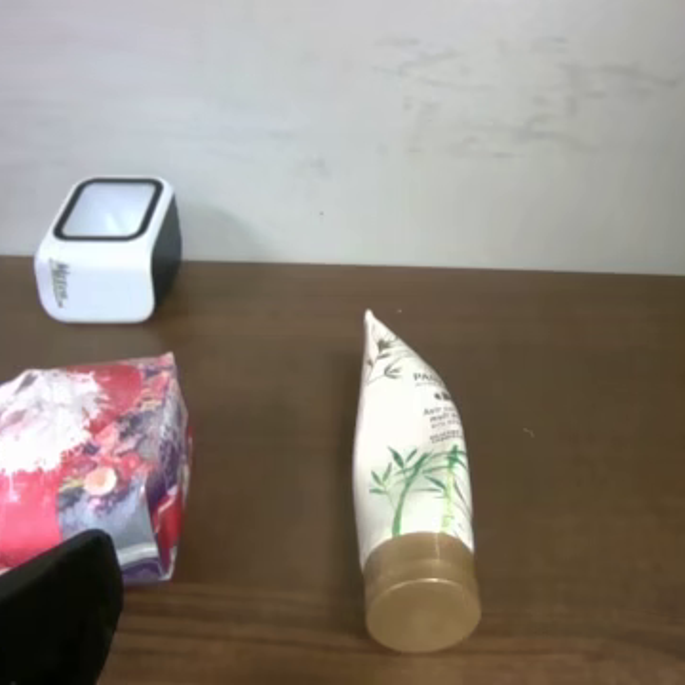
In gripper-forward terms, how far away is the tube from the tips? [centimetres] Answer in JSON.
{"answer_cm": 17.3}
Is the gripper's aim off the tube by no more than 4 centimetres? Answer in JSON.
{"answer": false}
